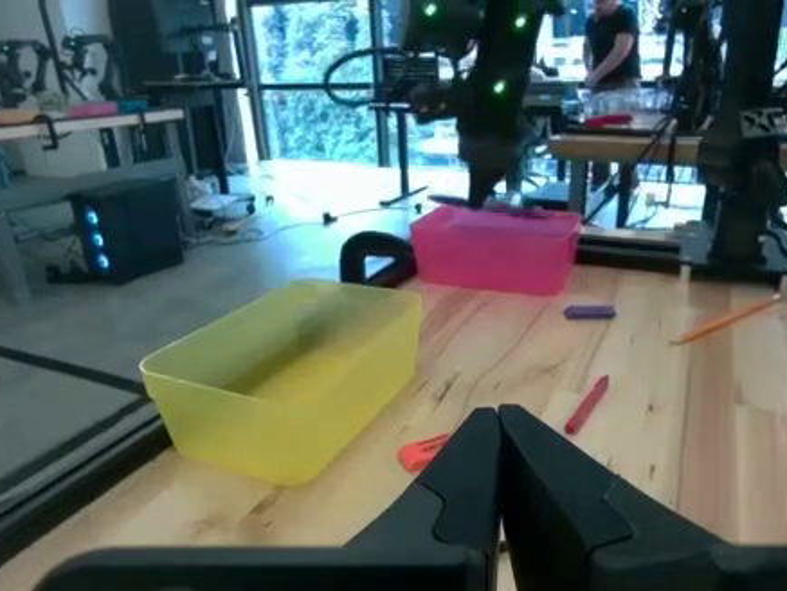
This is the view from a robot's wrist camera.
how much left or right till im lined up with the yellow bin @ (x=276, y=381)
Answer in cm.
Around 14.5 cm to the left.

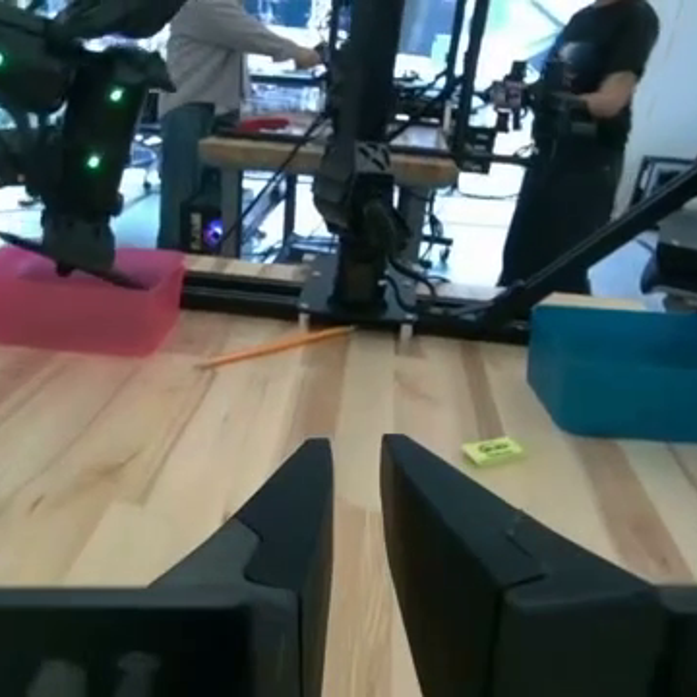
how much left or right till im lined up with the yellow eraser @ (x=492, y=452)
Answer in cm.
Around 13.5 cm to the right.

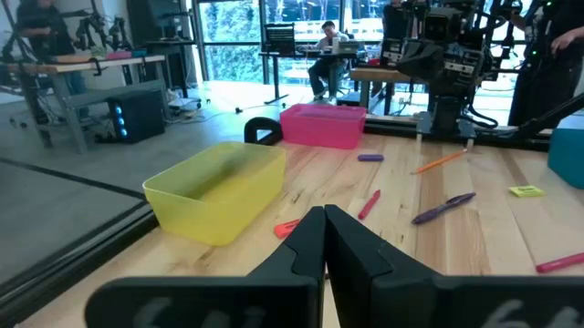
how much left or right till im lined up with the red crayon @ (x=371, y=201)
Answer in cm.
Around 10.4 cm to the right.

